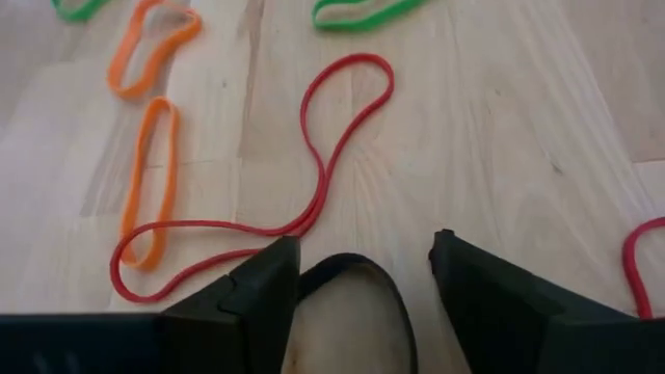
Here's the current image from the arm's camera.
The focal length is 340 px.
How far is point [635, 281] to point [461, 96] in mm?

In the real scene, point [635, 281] and point [461, 96] are separated by 85 mm, point to point.

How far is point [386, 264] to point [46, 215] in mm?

In the real scene, point [386, 264] and point [46, 215] are separated by 157 mm, point to point.

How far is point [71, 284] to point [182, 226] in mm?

In the real scene, point [71, 284] and point [182, 226] are separated by 52 mm, point to point.

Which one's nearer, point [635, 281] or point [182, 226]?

Of point [635, 281] and point [182, 226], nearest the camera position is point [635, 281].

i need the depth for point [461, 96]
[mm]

From the lens, point [461, 96] is about 138 mm away.

